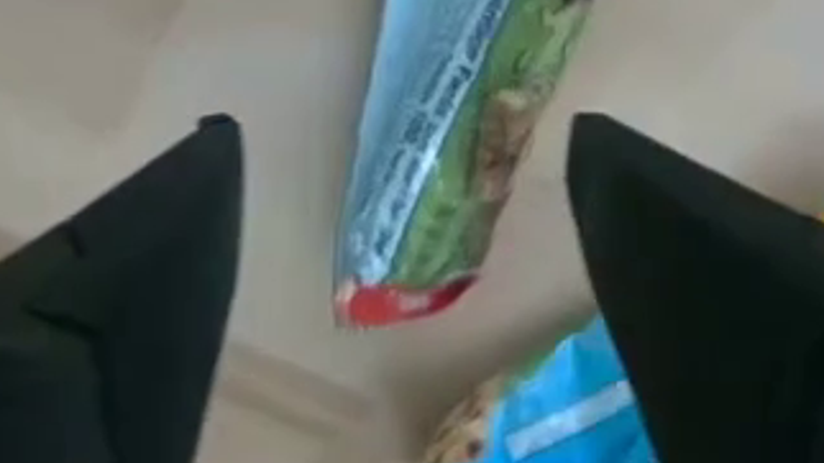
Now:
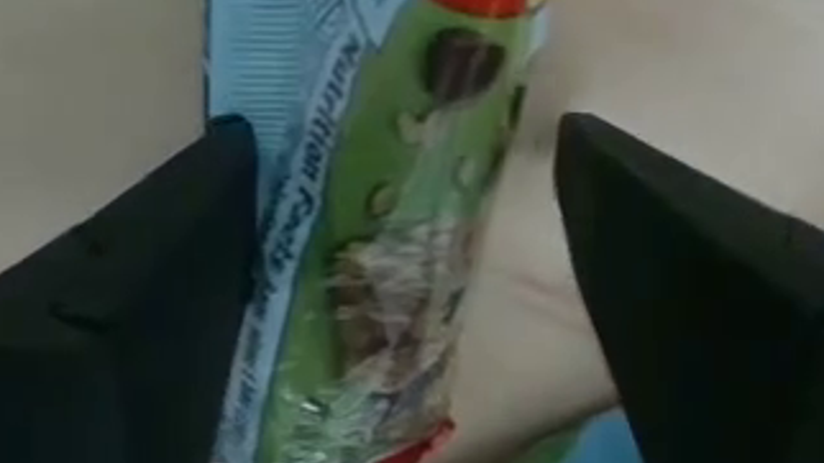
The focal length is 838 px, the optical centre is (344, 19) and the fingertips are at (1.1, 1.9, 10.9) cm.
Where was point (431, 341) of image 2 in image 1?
[517, 170]
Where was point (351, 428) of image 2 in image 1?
[461, 230]
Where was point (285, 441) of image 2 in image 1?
[425, 229]
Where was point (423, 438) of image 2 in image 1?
[466, 278]
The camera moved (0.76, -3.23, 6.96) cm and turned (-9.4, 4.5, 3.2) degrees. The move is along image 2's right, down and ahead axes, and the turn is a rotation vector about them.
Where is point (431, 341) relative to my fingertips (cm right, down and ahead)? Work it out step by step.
Same point in image 1: (517, 170)
Lens distortion: small
Without the rotation = (517, 170) rotated by (9.4, -4.5, -3.2) degrees = (451, 22)
Disparity in y = 22 - 341 = -319 px
Pixels from centre = 22 - 19 = 3 px
Depth = (focal length · move down - pixels from centre · move ahead) / disparity = (838 · (-3.23) - 3 · 6.96) / (-319) = (-2706.74 - 20.88) / (-319) = -2727.62 / (-319) = 8.6 cm
Right of the camera = (x - centre x) · depth / focal length = (431 - 344) · 8.6 / 838 = 0.9 cm
Down from the camera = (y - centre y) · depth / focal length = (341 - 19) · 8.6 / 838 = 3.3 cm
From the fingertips = (right, down, depth) - fingertips = (0.9, 3.3, 8.6) - (1.1, 1.9, 10.9) = (-0.2, 1.4, -2.3) cm
Between the fingers? maybe
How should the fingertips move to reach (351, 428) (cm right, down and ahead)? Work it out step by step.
Same point in image 1: (461, 230)
Lens distortion: small
Without the rotation = (461, 230) rotated by (9.4, -4.5, -3.2) degrees = (400, 83)
Disparity in y = 83 - 428 = -345 px
Pixels from centre = 83 - 19 = 64 px
Depth = (focal length · move down - pixels from centre · move ahead) / disparity = (838 · (-3.23) - 64 · 6.96) / (-345) = (-2706.74 - 445.44) / (-345) = -3152.18 / (-345) = 9.1 cm
Right of the camera = (x - centre x) · depth / focal length = (351 - 344) · 9.1 / 838 = 0.1 cm
Down from the camera = (y - centre y) · depth / focal length = (428 - 19) · 9.1 / 838 = 4.4 cm
From the fingertips = (right, down, depth) - fingertips = (0.1, 4.4, 9.1) - (1.1, 1.9, 10.9) = (-1.0, 2.5, -1.8) cm
Between the fingers? no
